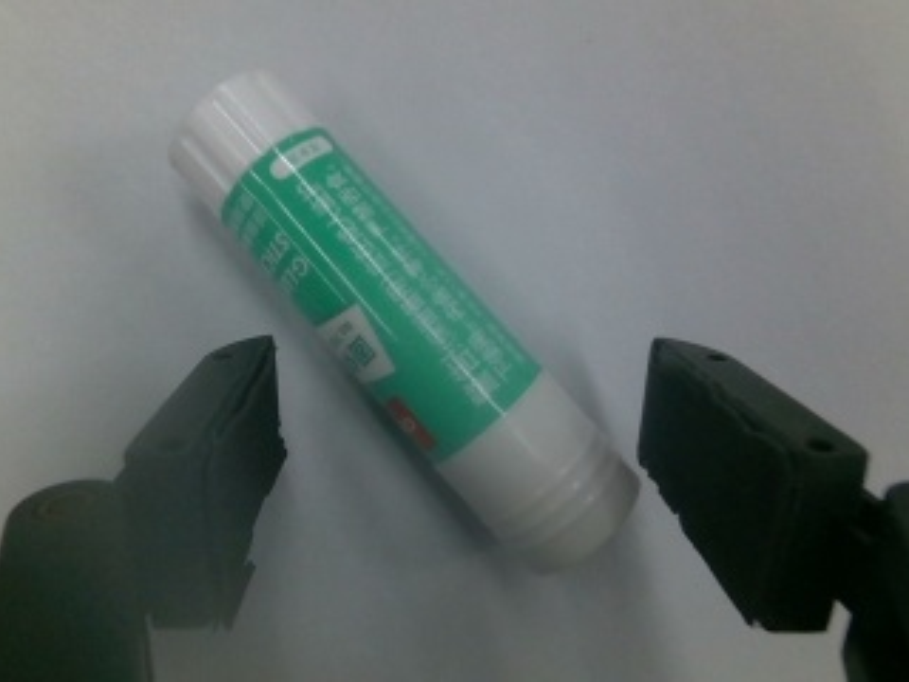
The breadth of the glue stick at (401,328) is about 2.4 centimeters.
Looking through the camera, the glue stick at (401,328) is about 9.7 centimeters away.
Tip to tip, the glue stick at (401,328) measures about 9.5 centimeters.
